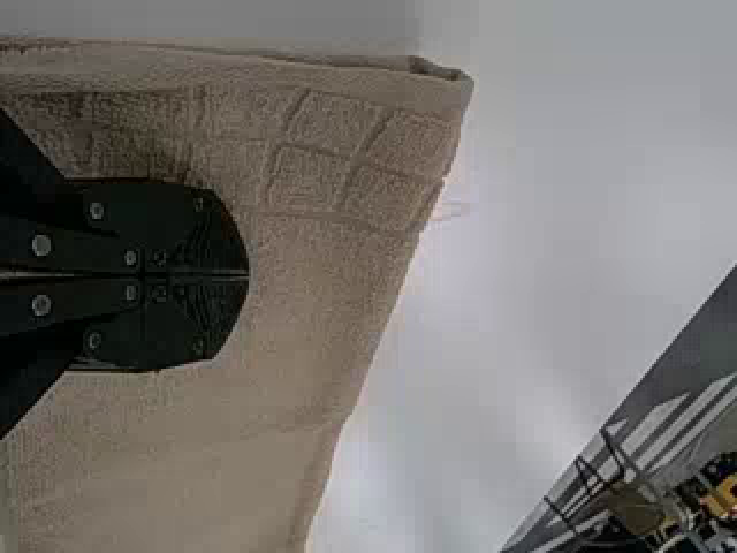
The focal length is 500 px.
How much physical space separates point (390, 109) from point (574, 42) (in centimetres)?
9.3

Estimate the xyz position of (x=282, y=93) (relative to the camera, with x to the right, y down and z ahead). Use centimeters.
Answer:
(-3.3, -7.1, 19.5)

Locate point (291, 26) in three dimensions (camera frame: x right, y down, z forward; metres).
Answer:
(-0.027, -0.087, 0.176)

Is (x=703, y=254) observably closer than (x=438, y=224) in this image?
No

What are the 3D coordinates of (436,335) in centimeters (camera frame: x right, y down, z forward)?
(4.6, 4.0, 33.3)

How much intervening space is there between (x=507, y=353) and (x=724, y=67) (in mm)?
240

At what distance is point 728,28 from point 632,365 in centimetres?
37.1

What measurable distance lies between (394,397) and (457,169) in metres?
0.190

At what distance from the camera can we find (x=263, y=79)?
0.619ft

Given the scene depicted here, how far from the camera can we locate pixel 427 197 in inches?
9.74

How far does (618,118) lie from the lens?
0.862ft

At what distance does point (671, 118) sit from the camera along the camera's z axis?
280 millimetres

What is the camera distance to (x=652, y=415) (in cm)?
431.7

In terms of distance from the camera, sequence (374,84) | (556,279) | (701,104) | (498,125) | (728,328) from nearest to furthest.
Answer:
(374,84), (498,125), (701,104), (556,279), (728,328)

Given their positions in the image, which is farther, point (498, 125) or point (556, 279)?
point (556, 279)

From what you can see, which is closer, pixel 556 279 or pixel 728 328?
pixel 556 279

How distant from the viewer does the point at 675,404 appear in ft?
14.470

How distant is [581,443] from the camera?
0.631m

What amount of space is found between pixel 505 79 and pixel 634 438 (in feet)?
17.230

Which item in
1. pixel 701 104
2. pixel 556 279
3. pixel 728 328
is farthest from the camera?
pixel 728 328

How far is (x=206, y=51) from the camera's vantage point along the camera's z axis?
0.174 m

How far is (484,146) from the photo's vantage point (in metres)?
0.239
